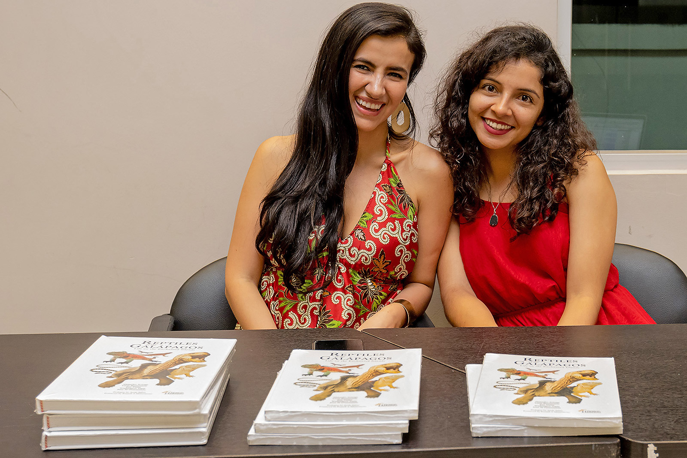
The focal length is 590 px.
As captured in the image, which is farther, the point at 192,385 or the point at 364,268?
the point at 364,268

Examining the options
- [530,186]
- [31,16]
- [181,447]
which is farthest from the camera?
[31,16]

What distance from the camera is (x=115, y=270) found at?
2438mm

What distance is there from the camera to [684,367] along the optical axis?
1.10 m

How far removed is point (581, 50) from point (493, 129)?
3.06 feet

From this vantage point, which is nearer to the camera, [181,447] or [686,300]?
[181,447]

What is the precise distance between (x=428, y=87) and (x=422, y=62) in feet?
1.63

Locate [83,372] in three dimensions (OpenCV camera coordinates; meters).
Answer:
(-0.42, 0.23, 0.95)

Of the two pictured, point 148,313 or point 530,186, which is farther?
point 148,313

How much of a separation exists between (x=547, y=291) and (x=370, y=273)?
0.55 m

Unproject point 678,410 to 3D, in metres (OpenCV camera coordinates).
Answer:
(0.52, 0.28, 0.92)

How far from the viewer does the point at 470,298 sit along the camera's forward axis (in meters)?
1.82

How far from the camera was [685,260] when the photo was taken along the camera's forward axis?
96.7 inches

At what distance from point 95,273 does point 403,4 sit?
1.65m

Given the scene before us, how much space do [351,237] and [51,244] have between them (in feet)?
4.47

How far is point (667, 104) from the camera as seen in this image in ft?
8.14

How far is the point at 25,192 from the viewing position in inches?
92.7

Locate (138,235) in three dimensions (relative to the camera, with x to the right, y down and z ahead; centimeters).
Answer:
(-84, 2, 240)

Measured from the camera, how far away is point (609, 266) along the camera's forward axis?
5.89 feet

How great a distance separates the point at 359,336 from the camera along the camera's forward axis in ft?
4.25

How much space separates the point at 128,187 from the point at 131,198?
47 mm

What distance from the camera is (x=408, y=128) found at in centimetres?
208

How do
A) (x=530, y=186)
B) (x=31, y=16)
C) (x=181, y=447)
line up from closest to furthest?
(x=181, y=447) → (x=530, y=186) → (x=31, y=16)
